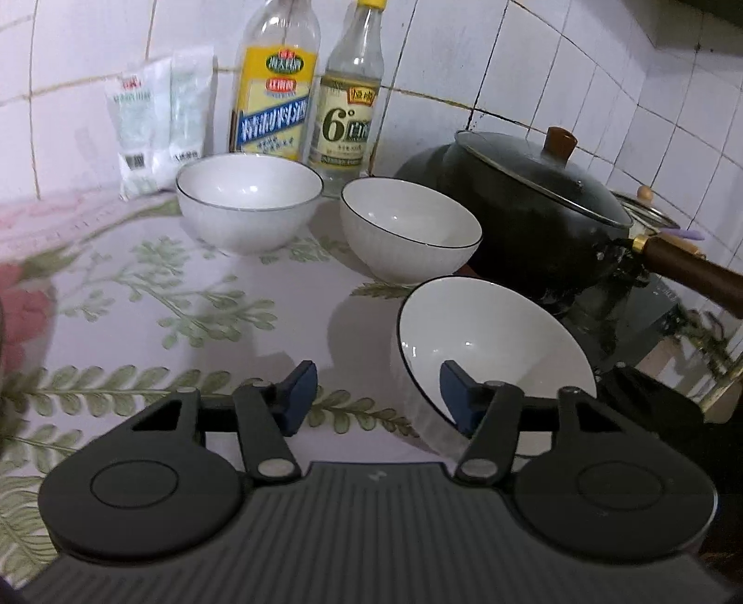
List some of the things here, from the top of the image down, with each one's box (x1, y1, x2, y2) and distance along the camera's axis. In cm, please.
yellow label cooking wine bottle: [229, 0, 320, 160]; 26.6 cm
yellow label cooking wine bottle: [309, 0, 386, 196]; 32.1 cm
white plastic packet: [105, 48, 214, 199]; 26.2 cm
pot with glass lid: [397, 127, 743, 316]; 29.7 cm

